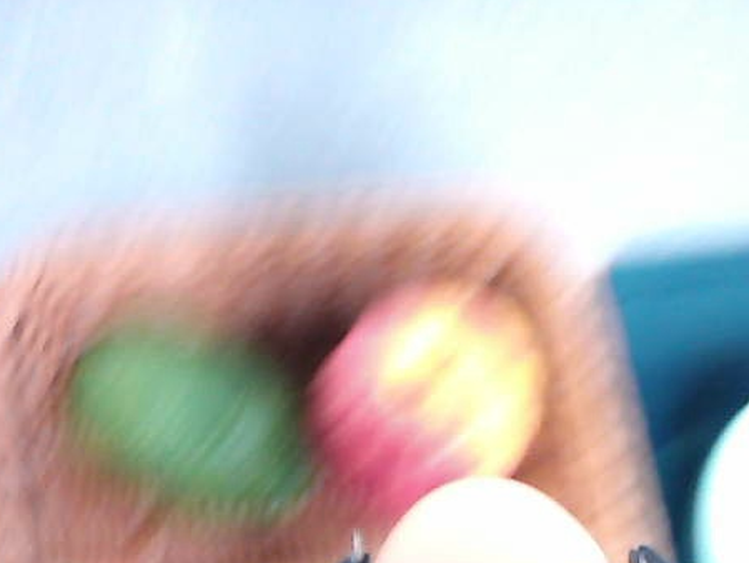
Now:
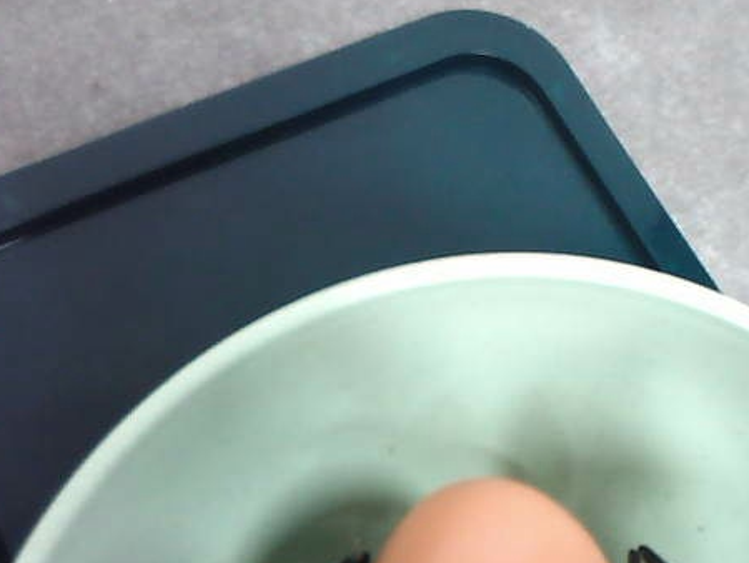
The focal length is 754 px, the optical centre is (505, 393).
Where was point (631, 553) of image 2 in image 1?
on the gripper
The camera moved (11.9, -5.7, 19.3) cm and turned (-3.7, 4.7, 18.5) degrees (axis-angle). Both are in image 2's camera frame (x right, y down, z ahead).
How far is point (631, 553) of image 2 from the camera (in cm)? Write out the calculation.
Same point in image 1: it moves with the camera, so can't triangulate
Depth by eye ≈ 12.5 cm
